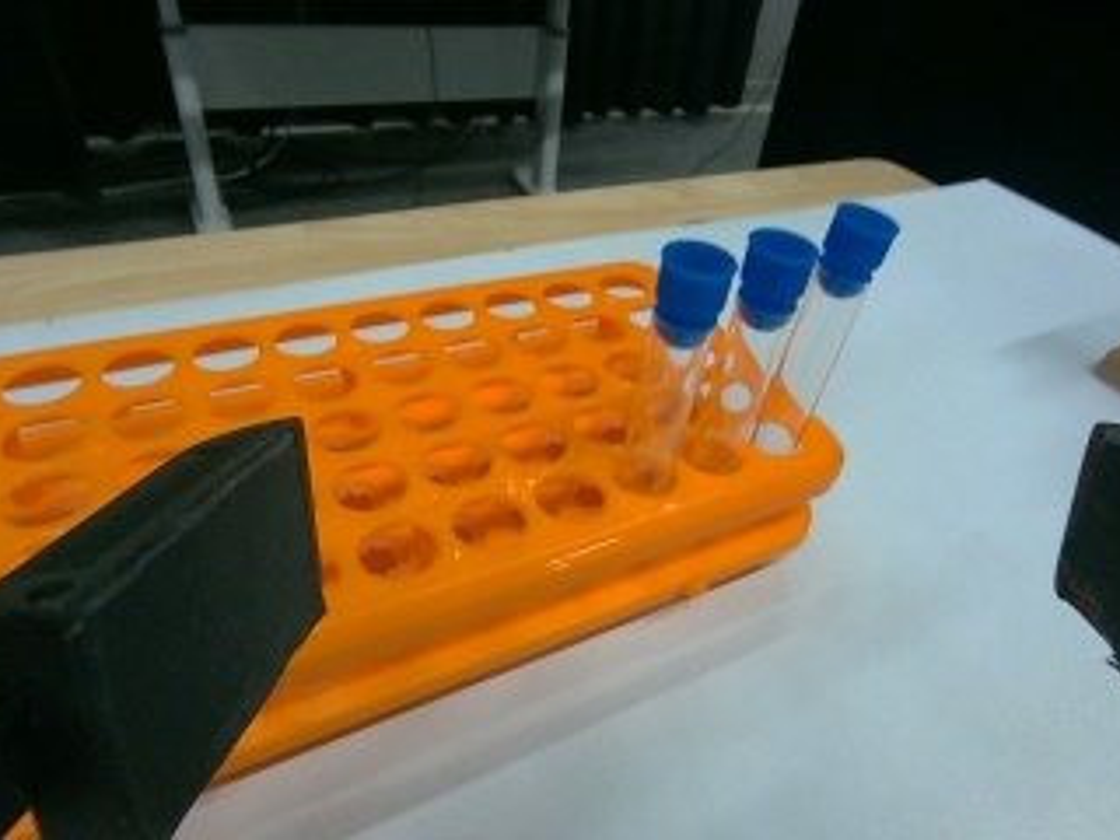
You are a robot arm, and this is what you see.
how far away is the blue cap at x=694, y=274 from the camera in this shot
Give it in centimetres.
15 cm.
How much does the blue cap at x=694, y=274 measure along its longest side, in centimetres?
2 cm.
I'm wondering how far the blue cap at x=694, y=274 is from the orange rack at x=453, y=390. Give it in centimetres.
9 cm.
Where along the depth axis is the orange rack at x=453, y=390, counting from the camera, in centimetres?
22 cm.
